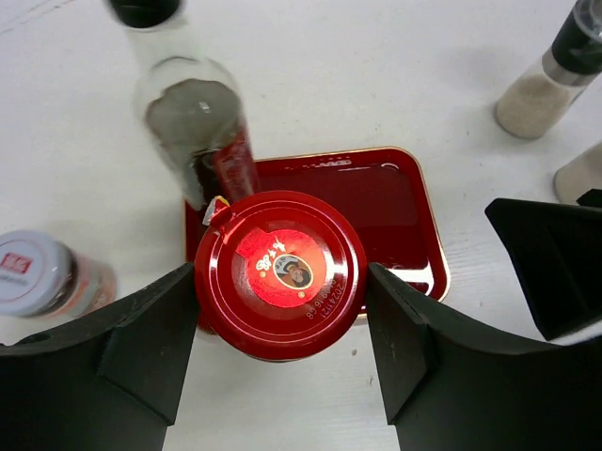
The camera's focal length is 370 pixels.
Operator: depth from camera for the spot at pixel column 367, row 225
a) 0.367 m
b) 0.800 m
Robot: a
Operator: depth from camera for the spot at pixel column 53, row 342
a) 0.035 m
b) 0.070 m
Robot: b
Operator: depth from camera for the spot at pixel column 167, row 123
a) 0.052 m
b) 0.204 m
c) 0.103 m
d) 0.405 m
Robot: b
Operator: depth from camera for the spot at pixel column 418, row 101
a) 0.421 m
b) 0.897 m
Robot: a
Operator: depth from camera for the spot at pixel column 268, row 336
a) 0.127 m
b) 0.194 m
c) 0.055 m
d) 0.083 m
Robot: a
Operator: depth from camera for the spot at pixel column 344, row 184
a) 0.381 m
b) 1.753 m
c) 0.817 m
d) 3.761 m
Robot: a
